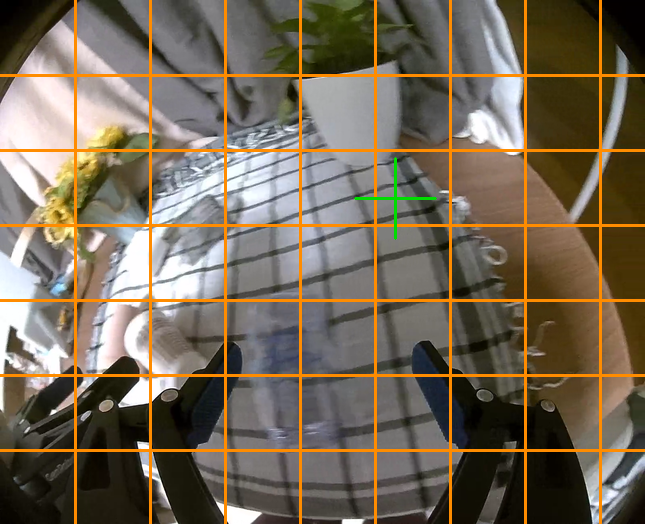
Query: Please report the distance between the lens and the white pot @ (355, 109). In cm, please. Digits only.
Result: 25.3
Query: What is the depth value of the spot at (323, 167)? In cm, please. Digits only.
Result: 36.5
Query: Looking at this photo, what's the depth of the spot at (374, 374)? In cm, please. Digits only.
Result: 20.4
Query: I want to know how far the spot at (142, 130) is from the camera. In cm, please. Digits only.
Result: 36.8
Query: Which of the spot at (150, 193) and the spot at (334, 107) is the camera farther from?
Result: spot at (150, 193)
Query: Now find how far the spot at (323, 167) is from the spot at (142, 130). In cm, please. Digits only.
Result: 43.7
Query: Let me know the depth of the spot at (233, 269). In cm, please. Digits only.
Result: 31.0
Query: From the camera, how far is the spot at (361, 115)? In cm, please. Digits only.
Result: 26.3
